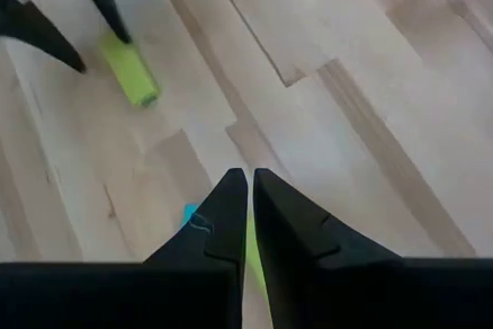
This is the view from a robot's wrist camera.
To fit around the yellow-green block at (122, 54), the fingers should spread 26 mm.
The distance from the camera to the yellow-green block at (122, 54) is 318 mm.
